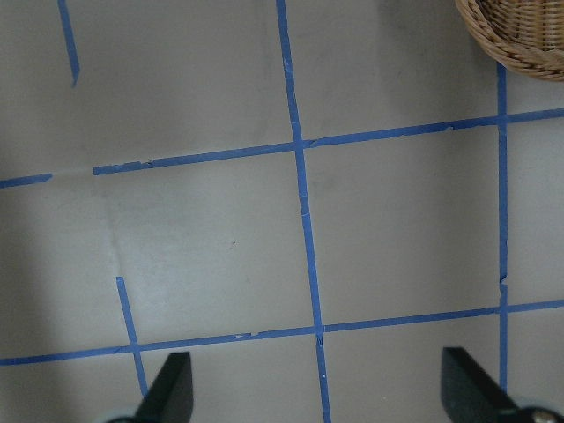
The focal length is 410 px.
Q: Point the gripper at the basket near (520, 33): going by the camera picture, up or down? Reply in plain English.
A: Up, in its own frame.
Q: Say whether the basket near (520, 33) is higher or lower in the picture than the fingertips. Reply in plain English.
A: In the picture, the basket near (520, 33) appears higher than the fingertips.
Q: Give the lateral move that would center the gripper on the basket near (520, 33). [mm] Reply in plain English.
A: Just about 241 mm right.
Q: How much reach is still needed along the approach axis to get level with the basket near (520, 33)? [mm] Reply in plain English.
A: Approximately 304 mm.
